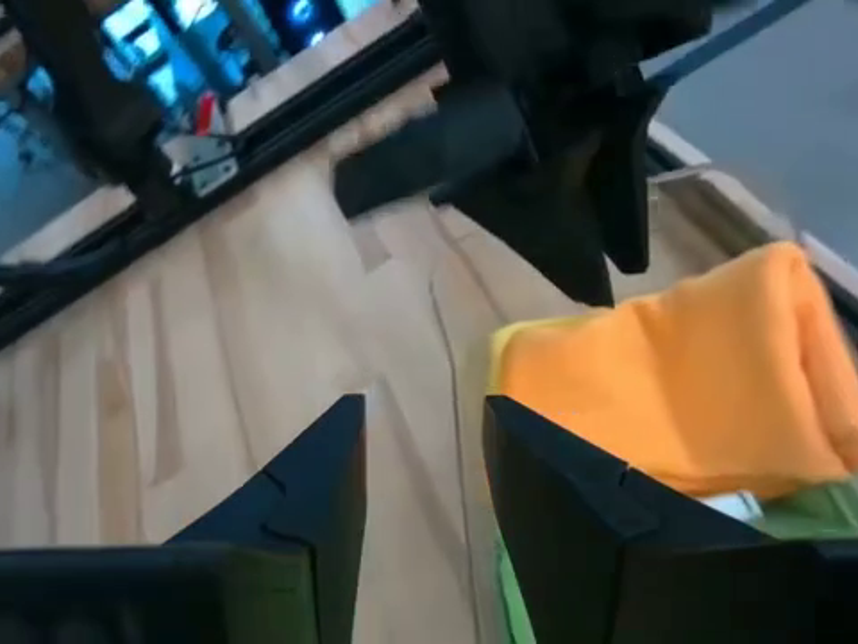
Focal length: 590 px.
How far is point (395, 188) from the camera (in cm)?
16.2
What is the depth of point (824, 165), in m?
1.291
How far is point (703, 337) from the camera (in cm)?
26.9
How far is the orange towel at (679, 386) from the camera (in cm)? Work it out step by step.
Physical span ≈ 9.6 cm
Endpoints: (650, 297), (714, 493)
Span in pixels = √((714 - 650)² + (493 - 297)²) = 206 px
Distance from the camera = focal length × physical span / span in pixels = 590 × 9.6 / 206 = 27.5 cm
